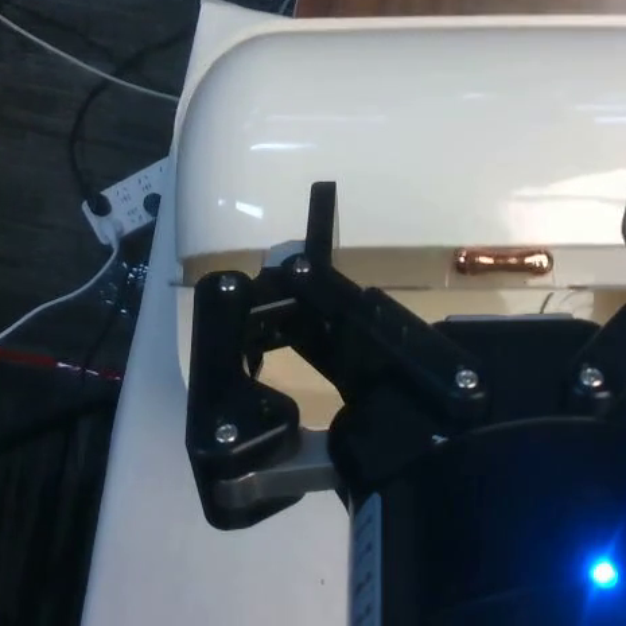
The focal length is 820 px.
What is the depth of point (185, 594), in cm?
64.6
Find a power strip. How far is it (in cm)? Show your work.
Position in the image: (129, 209)
Edge pixels: (122, 180), (145, 225)
Size in the image = √((145 − 122)² + (225 − 180)²) = 51 px
Real size ≈ 8.9 cm
Depth = focal length × real size / size in the image = 820 × 8.9 / 51 = 143.1 cm
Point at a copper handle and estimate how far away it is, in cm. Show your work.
Position in the image: (501, 263)
Edge pixels: (453, 261), (552, 261)
Size in the image = 552 − 453 = 99 px
Real size ≈ 4.4 cm
Depth = focal length × real size / size in the image = 820 × 4.4 / 99 = 36.4 cm
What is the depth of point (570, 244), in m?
0.361
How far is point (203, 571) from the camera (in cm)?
64.5
